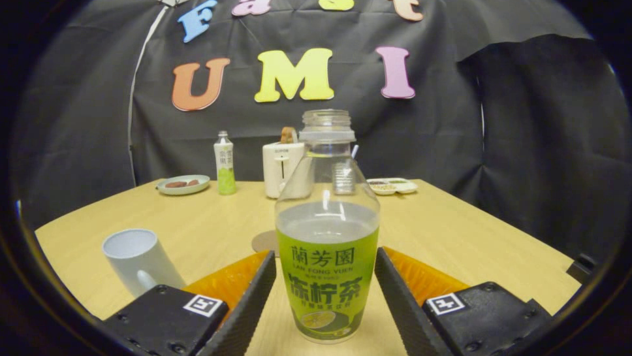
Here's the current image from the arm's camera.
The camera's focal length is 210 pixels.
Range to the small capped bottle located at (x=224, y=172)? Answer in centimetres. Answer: Roughly 59.0 centimetres.
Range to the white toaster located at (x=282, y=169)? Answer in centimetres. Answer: Roughly 55.1 centimetres.
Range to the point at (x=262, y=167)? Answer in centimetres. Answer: Roughly 86.6 centimetres.
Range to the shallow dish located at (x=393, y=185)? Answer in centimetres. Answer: Roughly 61.9 centimetres.
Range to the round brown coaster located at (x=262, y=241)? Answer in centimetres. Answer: Roughly 33.4 centimetres.
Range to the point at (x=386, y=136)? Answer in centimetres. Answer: Roughly 82.6 centimetres.
